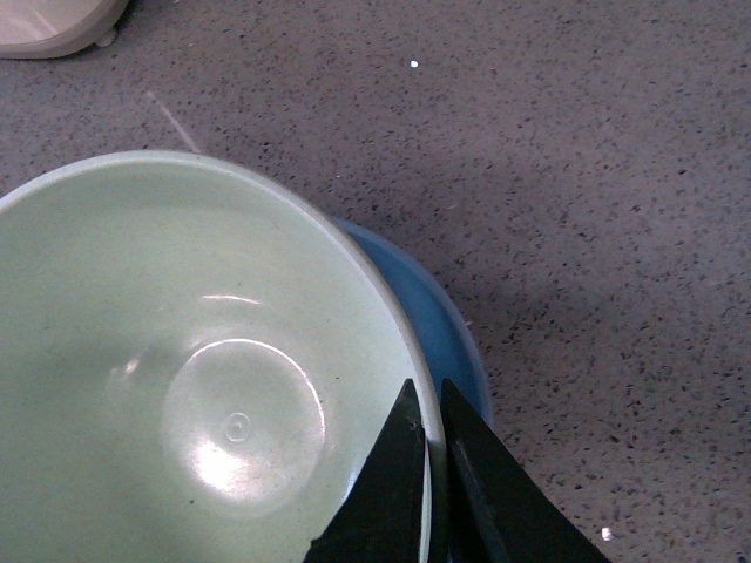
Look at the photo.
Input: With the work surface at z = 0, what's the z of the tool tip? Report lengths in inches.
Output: 2.7
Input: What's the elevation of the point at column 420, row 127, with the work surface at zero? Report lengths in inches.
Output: 0.0
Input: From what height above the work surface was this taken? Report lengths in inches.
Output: 6.8
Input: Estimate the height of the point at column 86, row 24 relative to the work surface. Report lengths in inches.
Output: 0.7
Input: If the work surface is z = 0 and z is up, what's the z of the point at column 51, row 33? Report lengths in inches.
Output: 1.0
